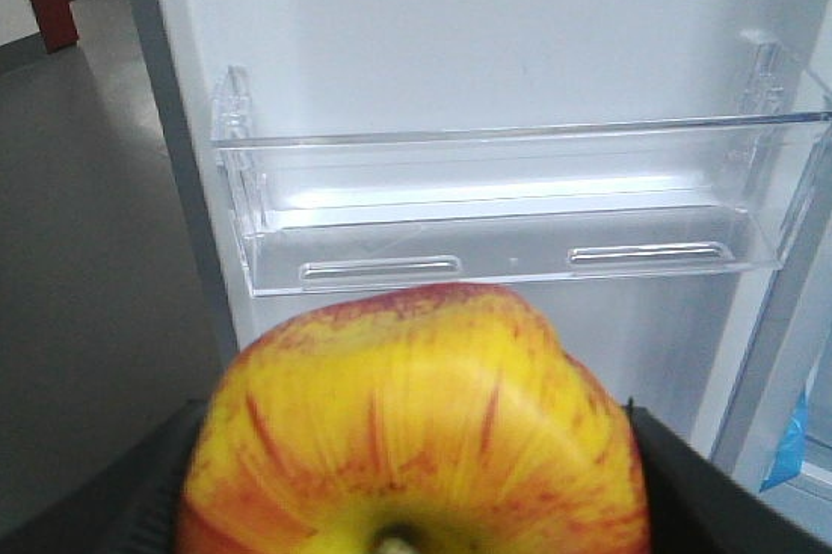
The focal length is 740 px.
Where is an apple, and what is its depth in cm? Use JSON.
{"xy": [416, 479], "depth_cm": 8.7}
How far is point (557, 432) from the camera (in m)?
0.09
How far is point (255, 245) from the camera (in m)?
0.41
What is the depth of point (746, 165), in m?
0.41
